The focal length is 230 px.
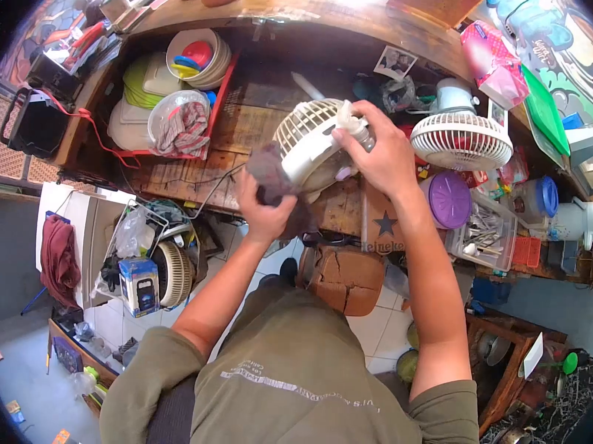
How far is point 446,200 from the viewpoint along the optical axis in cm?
45.7

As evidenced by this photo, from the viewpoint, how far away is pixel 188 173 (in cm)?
56.3

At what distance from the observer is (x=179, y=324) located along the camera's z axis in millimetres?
329

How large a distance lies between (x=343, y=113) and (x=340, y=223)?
0.336 meters

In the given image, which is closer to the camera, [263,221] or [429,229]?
[429,229]

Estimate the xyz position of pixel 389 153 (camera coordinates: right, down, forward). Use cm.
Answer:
(12.3, -9.2, 27.6)

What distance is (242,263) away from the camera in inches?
14.64

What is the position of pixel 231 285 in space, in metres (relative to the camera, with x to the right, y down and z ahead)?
(-0.111, 0.107, 0.362)

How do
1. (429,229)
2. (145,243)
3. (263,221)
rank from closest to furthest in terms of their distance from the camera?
(429,229) → (263,221) → (145,243)

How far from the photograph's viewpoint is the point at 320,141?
31.1 centimetres

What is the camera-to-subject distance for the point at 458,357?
218 millimetres

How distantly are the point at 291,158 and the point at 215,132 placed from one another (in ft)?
1.140

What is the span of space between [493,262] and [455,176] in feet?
1.224

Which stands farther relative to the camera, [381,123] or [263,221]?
[263,221]

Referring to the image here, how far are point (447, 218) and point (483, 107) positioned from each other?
0.282 meters

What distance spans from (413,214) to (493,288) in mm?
1714

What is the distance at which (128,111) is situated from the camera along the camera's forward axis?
41.2cm

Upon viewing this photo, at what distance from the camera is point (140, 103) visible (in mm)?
420

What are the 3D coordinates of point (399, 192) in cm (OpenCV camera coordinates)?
(13.6, -4.0, 27.9)

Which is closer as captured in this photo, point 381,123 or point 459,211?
point 381,123

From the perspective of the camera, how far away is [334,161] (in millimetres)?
406

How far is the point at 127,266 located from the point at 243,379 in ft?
2.046

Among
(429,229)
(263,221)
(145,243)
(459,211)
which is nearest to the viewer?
(429,229)
